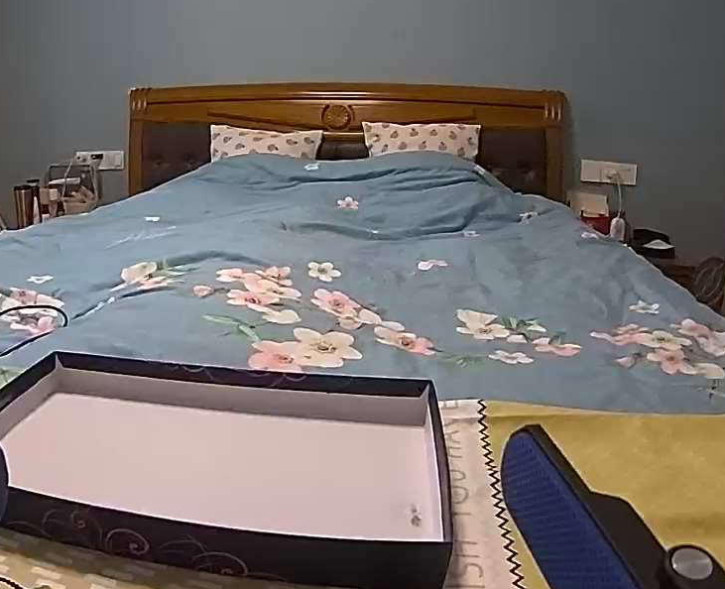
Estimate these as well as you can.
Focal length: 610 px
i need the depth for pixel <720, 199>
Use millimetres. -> 2367 millimetres
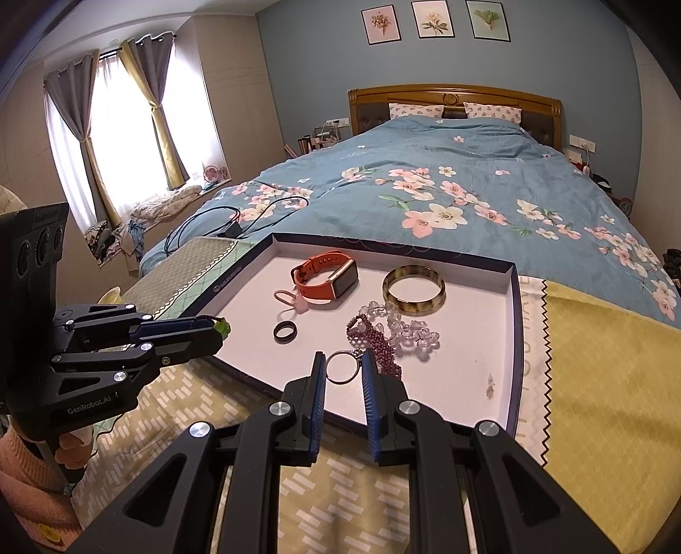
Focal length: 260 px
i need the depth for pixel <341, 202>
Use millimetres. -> 576 millimetres
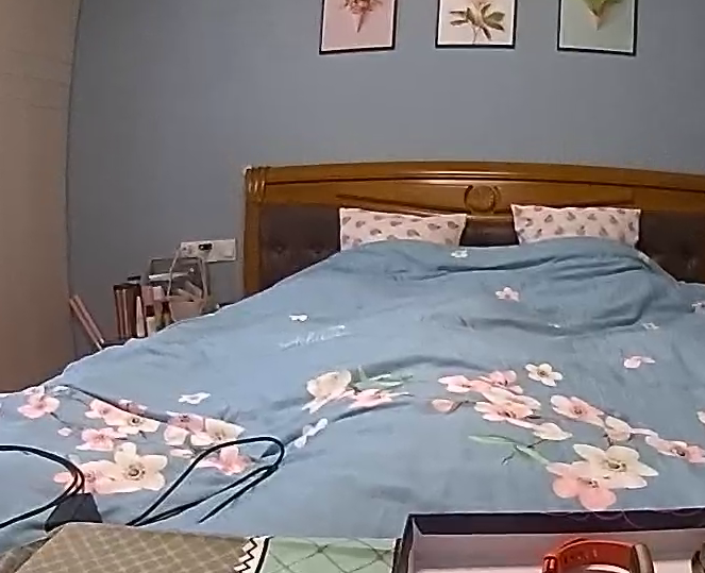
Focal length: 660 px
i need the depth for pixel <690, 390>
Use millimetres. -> 993 millimetres
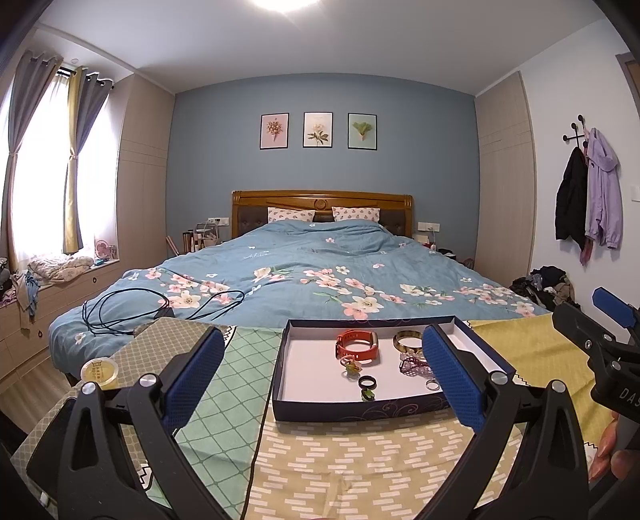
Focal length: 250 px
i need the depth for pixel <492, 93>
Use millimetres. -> 1719 millimetres
